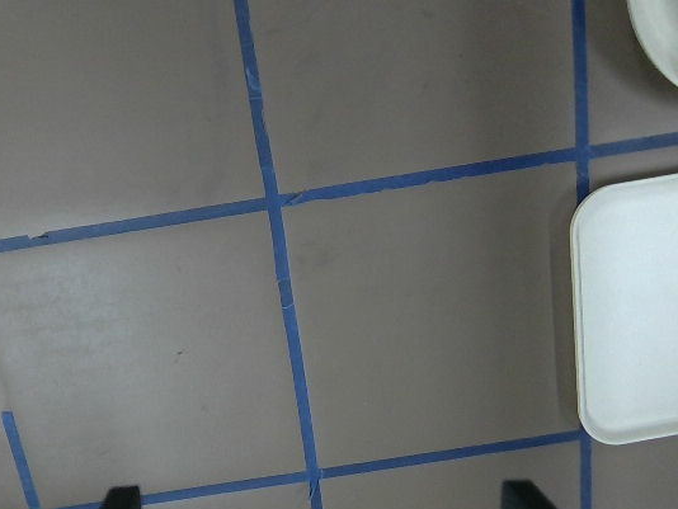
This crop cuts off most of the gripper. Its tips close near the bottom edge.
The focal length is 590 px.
Tell me the end-effector-frame translation to the plate at (625, 224). A rough figure will do. Reply in plain English. -> The plate at (625, 224) is 26 centimetres to the right, 7 centimetres up and 31 centimetres forward.
